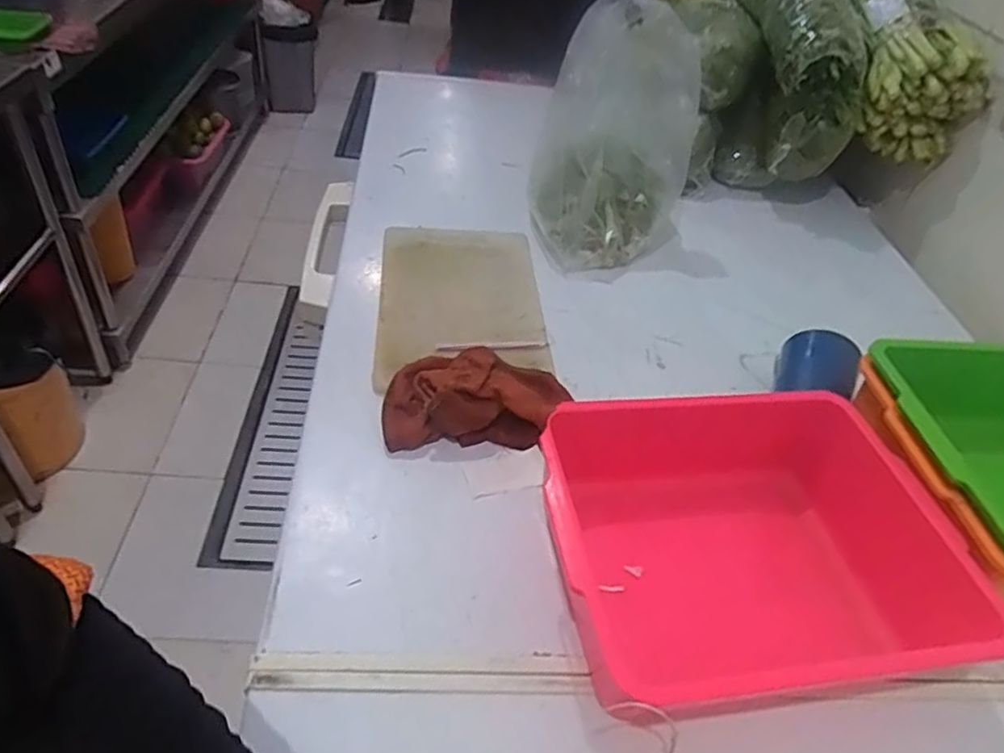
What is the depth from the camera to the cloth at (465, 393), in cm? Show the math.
Edges: (381, 405), (572, 399)
True size across the view ≈ 18.6 cm
Apparent size = √((572 − 381)² + (405 − 399)²) = 191 px
Focal length ≈ 640 px
Depth = focal length × true size / apparent size = 640 × 18.6 / 191 = 62.3 cm
